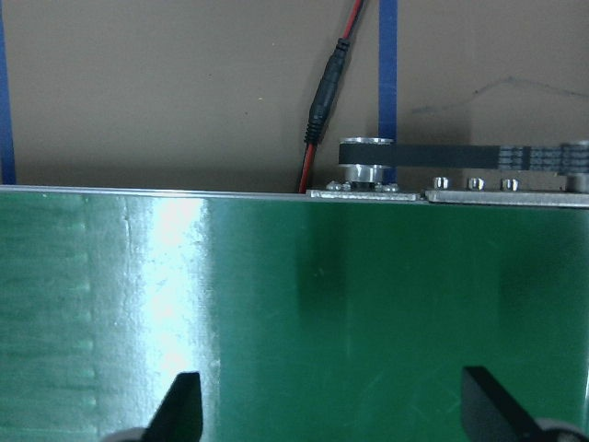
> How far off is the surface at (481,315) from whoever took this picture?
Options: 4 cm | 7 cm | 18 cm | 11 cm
18 cm
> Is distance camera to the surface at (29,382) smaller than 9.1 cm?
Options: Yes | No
No
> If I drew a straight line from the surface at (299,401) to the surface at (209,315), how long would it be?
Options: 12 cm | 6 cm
6 cm
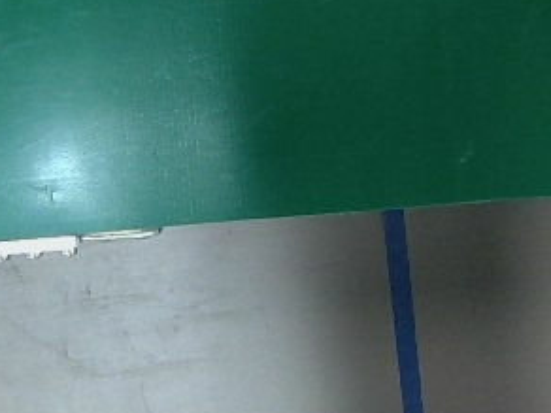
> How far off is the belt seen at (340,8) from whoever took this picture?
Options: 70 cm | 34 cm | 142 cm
34 cm
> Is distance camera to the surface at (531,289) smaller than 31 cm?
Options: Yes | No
No
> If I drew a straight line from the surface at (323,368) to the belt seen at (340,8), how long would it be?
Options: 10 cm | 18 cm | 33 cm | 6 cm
18 cm
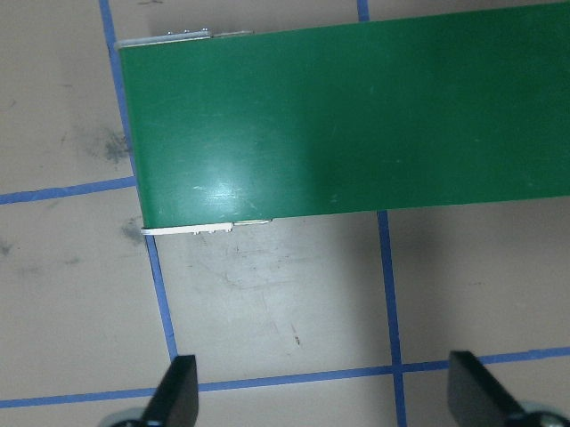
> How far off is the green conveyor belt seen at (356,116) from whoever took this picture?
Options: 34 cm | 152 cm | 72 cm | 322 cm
34 cm
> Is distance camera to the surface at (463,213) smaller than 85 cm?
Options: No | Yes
Yes
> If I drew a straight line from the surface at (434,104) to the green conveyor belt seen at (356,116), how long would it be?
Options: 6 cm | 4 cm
6 cm
